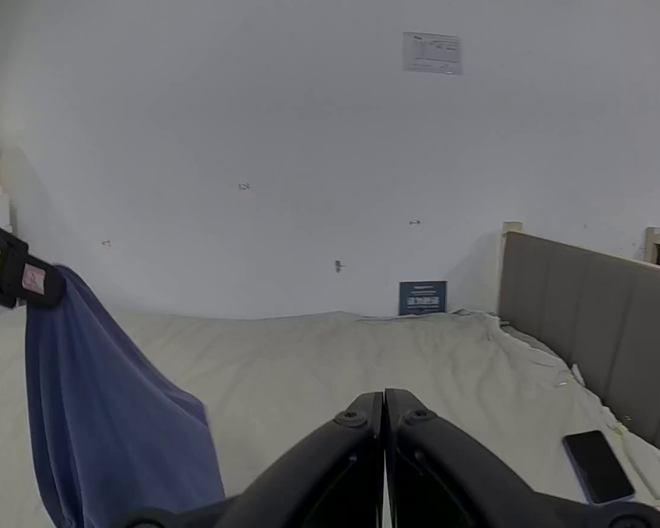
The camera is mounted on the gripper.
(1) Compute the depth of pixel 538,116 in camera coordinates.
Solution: approx. 105.5 cm
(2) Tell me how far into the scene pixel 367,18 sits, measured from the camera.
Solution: approx. 103.1 cm
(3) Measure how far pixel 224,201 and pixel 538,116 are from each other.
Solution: approx. 123.3 cm
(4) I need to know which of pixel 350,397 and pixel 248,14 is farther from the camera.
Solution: pixel 248,14
